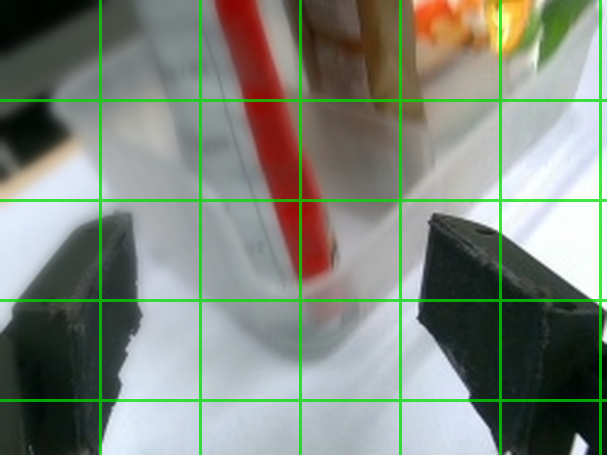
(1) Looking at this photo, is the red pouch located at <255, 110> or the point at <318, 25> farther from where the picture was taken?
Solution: The point at <318, 25>.
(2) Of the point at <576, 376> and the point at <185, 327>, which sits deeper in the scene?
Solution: The point at <185, 327>.
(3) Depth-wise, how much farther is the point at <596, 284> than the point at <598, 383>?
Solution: 0.143 m.
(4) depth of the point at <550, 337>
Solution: 0.075 m.
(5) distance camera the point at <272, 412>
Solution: 0.195 m.
